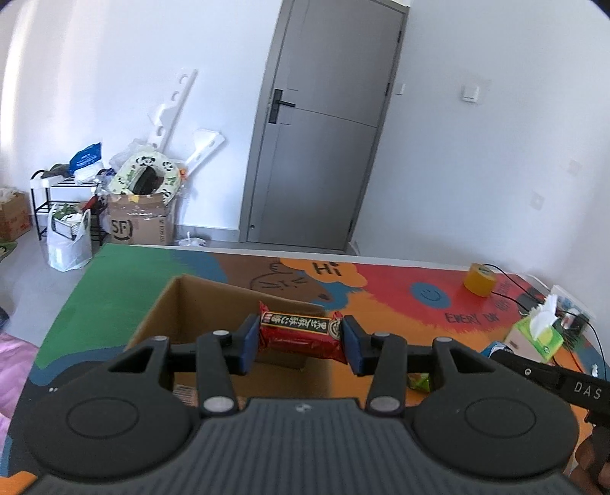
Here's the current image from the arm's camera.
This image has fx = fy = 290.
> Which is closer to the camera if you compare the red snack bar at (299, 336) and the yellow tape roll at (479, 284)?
red snack bar
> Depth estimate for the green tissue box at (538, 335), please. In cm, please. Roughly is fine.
35
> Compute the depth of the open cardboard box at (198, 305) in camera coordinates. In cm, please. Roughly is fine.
27
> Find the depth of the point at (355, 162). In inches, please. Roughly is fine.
76
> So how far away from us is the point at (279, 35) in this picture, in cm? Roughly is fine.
138
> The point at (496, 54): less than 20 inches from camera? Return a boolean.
false
